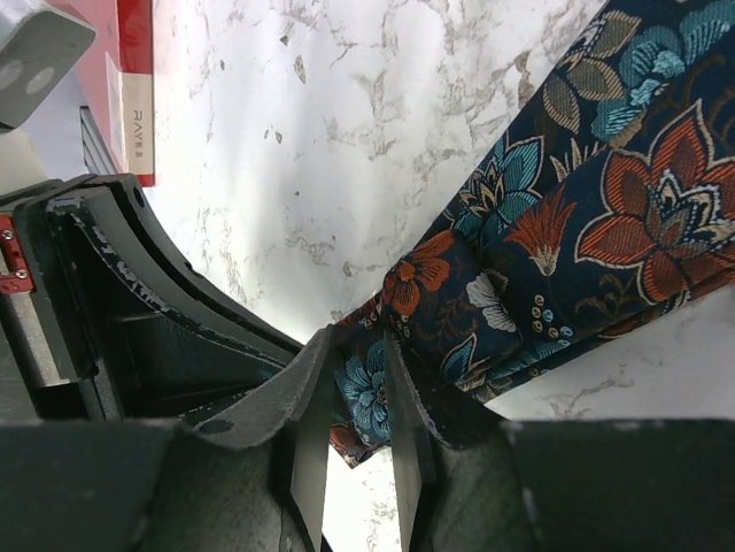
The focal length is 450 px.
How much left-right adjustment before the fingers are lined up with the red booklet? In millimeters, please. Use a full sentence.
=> Taken left-right from the claw, the red booklet is located 169 millimetres left.
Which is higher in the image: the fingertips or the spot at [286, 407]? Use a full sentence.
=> The fingertips are higher in the image.
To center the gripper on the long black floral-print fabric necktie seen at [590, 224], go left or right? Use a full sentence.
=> The long black floral-print fabric necktie is positioned to the gripper's right.
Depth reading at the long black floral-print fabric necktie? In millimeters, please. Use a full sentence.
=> The camera sees the long black floral-print fabric necktie at a depth of 94 millimetres.
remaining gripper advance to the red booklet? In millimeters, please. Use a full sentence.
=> In the pointing direction, the distance still to close between the jaws and the red booklet is 229 millimetres.
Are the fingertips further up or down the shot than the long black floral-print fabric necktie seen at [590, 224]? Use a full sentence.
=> The fingertips are further down in the shot.
